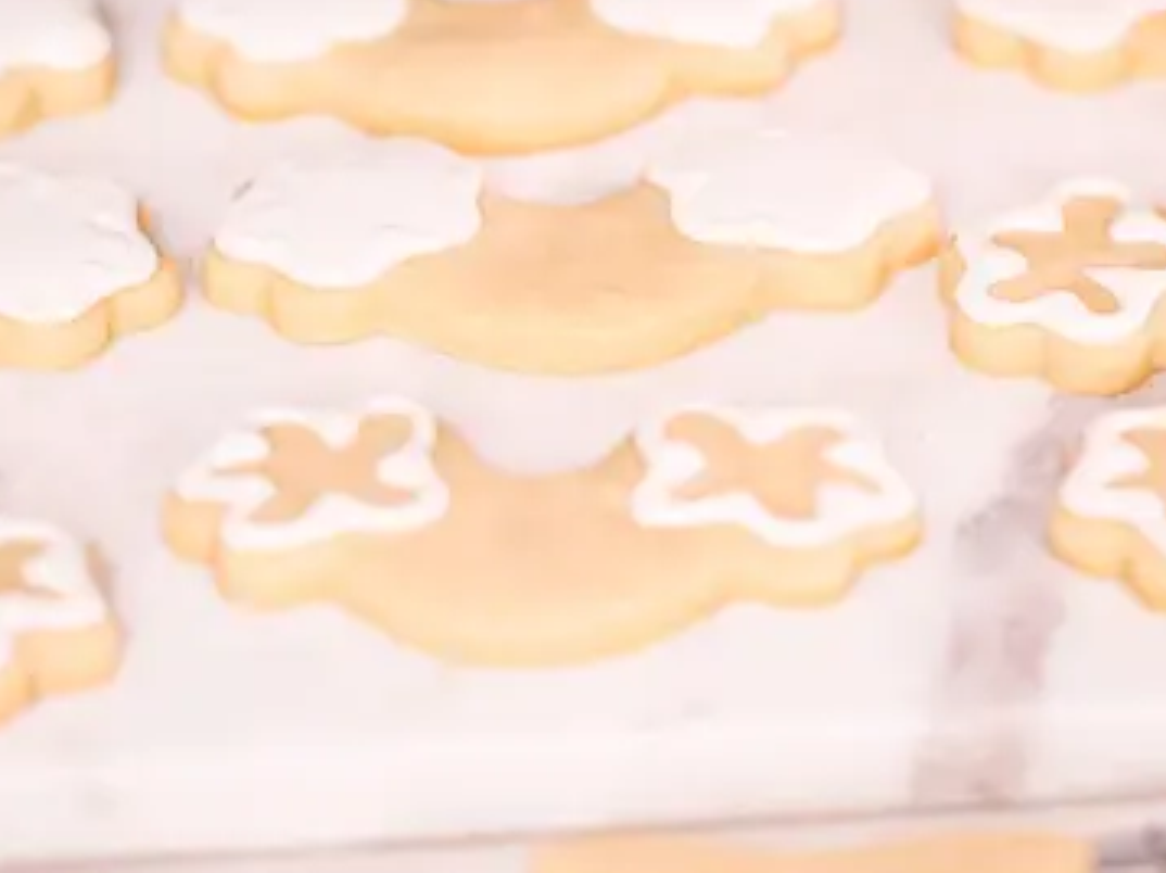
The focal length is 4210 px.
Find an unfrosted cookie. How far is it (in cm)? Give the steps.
Position in the image: (542, 529)
Opposite edges: (164, 529), (913, 522)
Size in pixels = √((913 − 164)² + (529 − 522)²) = 749 px
True size ≈ 10.8 cm
Depth = focal length × true size / size in pixels = 4210 × 10.8 / 749 = 60.7 cm
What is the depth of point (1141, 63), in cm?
70.2
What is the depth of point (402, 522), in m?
0.608
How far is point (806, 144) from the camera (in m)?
0.684
